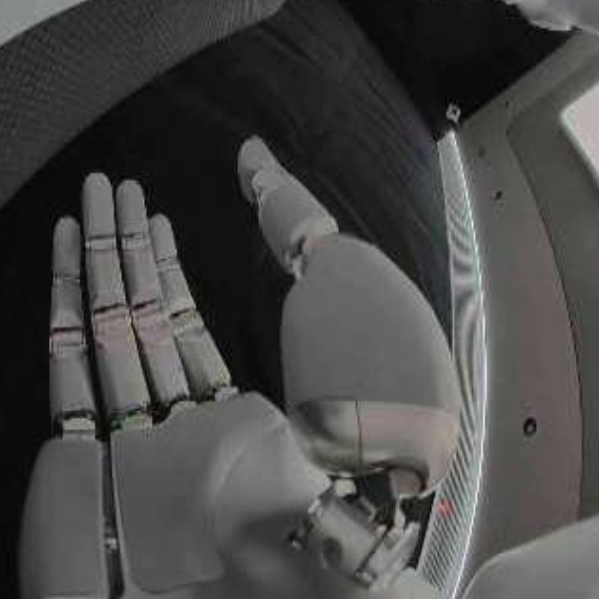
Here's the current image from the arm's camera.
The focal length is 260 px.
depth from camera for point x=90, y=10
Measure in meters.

0.106 meters

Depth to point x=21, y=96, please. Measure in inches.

3.8 inches

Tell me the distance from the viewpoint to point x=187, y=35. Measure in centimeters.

28.8 centimeters

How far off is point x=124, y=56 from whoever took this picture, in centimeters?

19.3 centimeters

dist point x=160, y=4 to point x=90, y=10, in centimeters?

11.3 centimeters

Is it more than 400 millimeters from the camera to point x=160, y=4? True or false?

false

